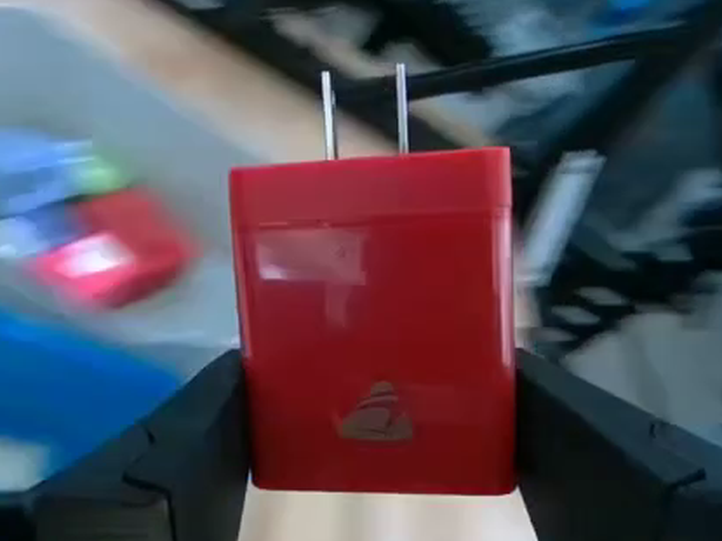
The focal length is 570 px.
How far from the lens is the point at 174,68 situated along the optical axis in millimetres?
472

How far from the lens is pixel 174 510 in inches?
2.43

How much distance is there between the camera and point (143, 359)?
8.82 inches

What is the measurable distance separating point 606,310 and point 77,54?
670 millimetres

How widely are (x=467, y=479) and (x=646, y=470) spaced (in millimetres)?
34

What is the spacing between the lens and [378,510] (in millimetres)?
312

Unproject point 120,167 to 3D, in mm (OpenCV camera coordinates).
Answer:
(-140, -60, 319)

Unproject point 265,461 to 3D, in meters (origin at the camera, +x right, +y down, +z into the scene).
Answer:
(-0.016, 0.032, 0.094)

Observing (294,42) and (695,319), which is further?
(695,319)

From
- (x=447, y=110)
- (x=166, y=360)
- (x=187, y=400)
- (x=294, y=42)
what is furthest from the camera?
(x=447, y=110)

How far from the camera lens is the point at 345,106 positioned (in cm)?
58.7

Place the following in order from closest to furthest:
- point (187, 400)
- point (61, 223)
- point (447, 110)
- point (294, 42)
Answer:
1. point (187, 400)
2. point (61, 223)
3. point (294, 42)
4. point (447, 110)

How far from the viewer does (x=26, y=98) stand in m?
0.290

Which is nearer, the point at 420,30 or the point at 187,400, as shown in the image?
the point at 187,400

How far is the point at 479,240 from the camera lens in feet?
0.299

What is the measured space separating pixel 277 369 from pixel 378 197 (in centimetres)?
3.3

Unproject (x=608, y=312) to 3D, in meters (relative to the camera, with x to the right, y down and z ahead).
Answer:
(0.315, 0.054, 0.745)

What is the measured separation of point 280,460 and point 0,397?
7.30 inches

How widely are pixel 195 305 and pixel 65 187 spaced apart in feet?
0.313

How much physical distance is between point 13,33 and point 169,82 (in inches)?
7.43

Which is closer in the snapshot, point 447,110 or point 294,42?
point 294,42

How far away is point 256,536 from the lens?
264mm

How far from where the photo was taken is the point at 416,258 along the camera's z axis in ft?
0.301
